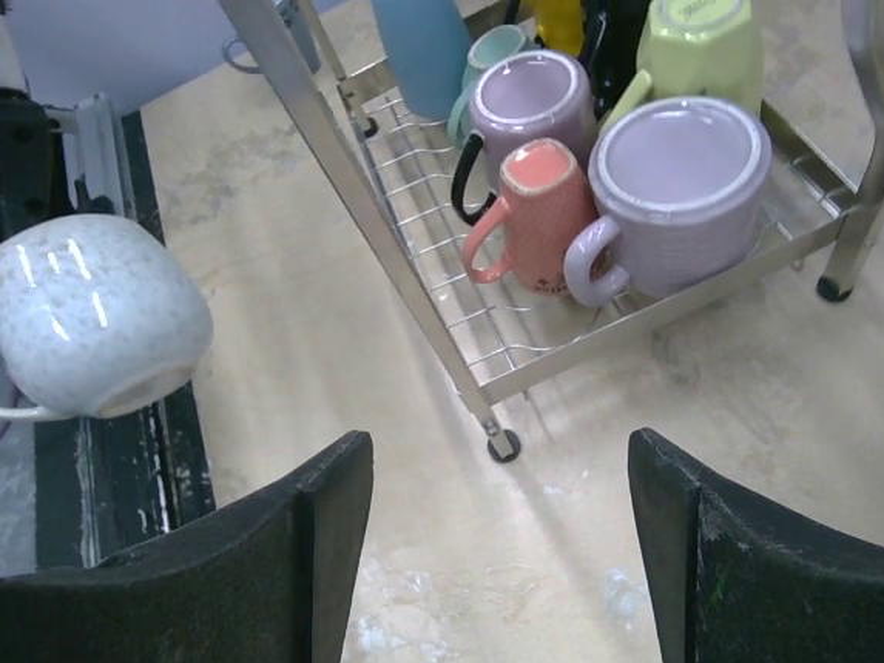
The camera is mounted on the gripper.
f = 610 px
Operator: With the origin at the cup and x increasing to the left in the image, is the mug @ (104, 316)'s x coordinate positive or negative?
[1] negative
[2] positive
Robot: [2] positive
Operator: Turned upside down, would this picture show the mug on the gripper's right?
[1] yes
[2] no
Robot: [1] yes
